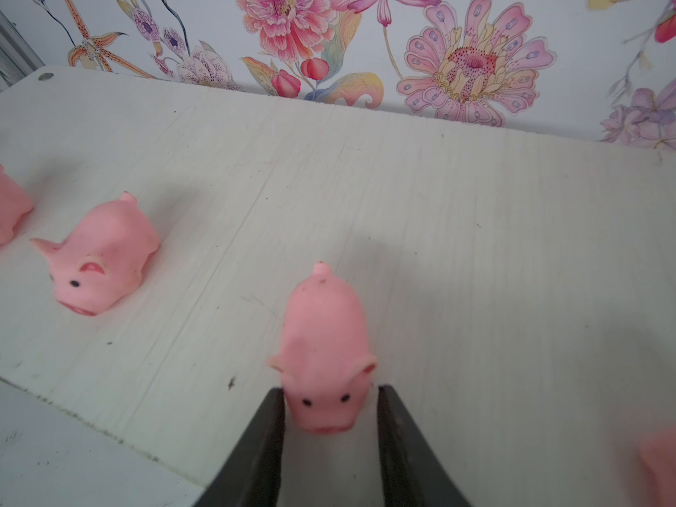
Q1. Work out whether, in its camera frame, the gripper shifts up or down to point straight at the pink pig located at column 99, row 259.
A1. up

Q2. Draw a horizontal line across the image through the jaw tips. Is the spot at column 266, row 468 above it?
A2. no

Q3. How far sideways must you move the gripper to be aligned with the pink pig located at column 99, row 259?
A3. 0.088 m to the left

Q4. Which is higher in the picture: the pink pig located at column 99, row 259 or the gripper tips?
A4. the pink pig located at column 99, row 259

